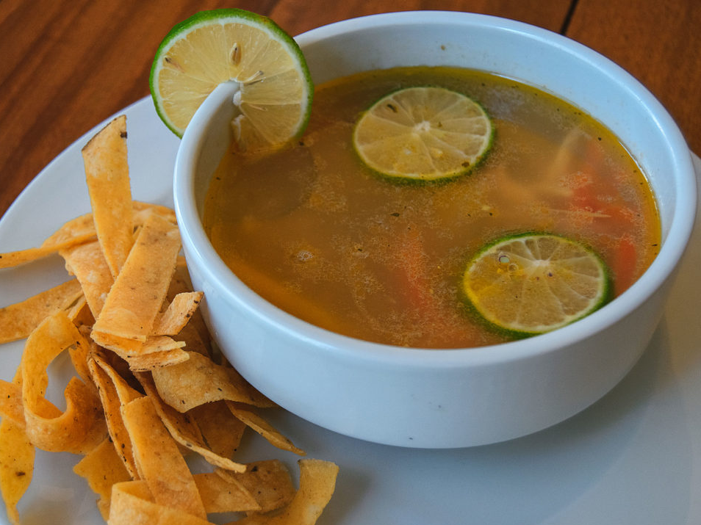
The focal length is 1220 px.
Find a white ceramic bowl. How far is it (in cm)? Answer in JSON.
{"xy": [444, 376], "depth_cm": 31.8}
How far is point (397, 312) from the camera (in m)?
0.362
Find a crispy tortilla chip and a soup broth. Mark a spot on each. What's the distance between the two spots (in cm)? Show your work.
Crispy tortilla chip: pixel (109, 192), depth ≈ 38.6 cm
Soup broth: pixel (423, 228), depth ≈ 38.5 cm
Difference across the image ≈ 10.0 cm
Depth difference = 38.6 − 38.5 = 0.1 cm
Total distance = √(difference across the image² + depth difference²) = √(10.0² + 0.1²) = 10.0 cm
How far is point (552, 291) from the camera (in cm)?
35.9
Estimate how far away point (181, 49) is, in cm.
38.8
